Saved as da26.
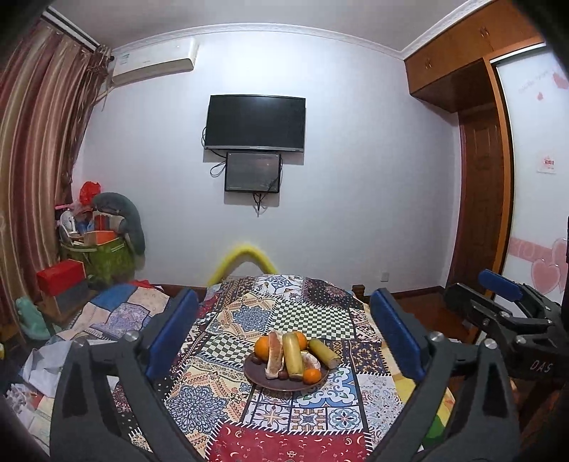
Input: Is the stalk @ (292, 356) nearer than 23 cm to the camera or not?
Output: no
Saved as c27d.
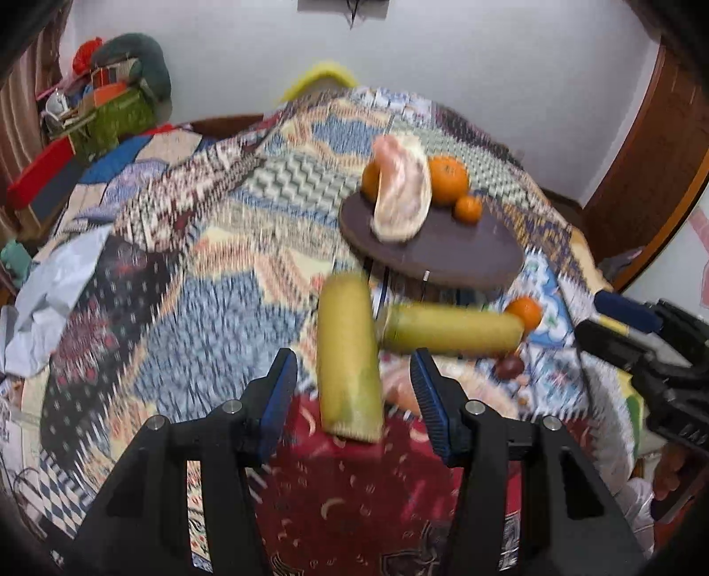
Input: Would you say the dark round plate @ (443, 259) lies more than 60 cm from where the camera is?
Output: no
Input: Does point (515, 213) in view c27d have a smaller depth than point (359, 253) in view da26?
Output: yes
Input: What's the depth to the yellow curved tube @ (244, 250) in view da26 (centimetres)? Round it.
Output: 164
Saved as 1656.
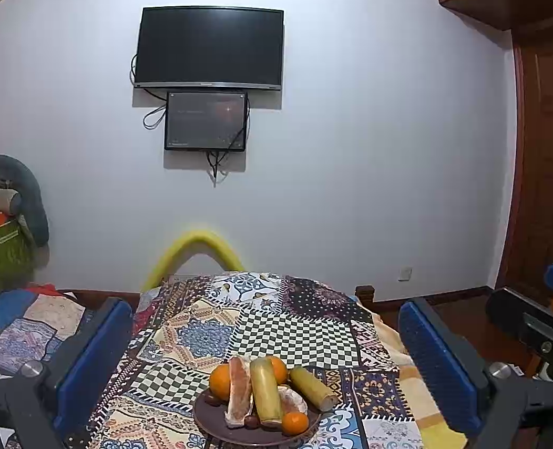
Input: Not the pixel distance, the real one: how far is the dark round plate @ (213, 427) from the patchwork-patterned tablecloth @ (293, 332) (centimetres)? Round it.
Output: 35
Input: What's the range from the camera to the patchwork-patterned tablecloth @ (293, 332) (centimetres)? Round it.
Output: 71
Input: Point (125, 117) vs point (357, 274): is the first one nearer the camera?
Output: yes
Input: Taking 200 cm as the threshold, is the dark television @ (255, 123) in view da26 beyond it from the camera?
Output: no
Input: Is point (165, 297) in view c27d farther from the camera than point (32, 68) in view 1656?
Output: no
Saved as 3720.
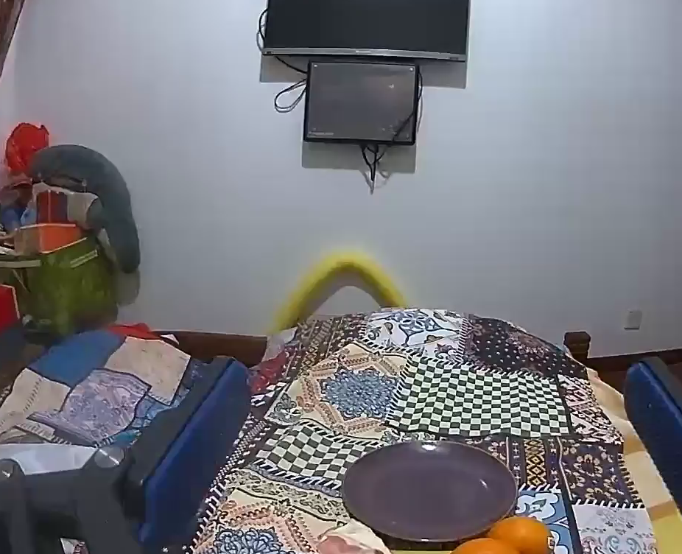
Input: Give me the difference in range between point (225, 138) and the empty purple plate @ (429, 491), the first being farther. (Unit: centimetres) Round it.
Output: 114
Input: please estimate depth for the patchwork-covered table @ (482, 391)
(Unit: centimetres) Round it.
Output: 70
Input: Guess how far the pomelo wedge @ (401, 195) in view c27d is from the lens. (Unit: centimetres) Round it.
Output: 24
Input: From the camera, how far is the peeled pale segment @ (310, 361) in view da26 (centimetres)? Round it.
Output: 42
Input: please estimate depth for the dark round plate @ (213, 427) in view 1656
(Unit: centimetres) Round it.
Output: 39
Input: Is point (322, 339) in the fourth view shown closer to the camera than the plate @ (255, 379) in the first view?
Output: no
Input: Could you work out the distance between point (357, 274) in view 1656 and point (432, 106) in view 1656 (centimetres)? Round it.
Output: 112
